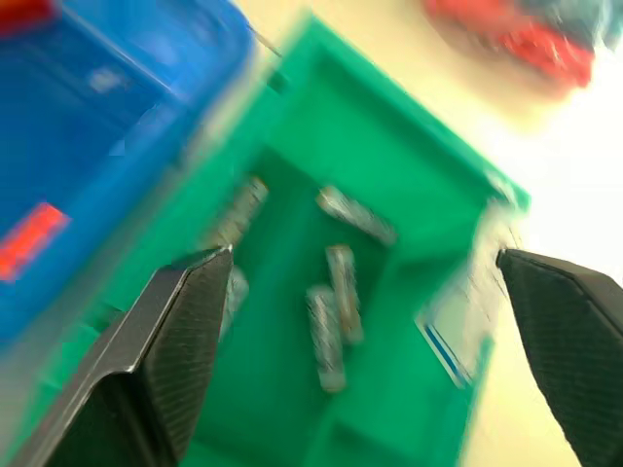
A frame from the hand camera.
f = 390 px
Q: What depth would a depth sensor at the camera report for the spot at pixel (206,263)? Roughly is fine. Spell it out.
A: Eight centimetres
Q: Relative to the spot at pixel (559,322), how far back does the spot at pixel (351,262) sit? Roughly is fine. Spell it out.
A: Thirteen centimetres
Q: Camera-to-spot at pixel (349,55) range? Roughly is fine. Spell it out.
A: Fourteen centimetres
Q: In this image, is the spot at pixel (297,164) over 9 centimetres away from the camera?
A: Yes
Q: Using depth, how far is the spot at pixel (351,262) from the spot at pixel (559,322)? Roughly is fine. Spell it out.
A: Fourteen centimetres
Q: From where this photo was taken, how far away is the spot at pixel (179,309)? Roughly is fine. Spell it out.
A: Seven centimetres
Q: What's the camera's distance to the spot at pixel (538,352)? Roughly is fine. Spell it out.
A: Eight centimetres
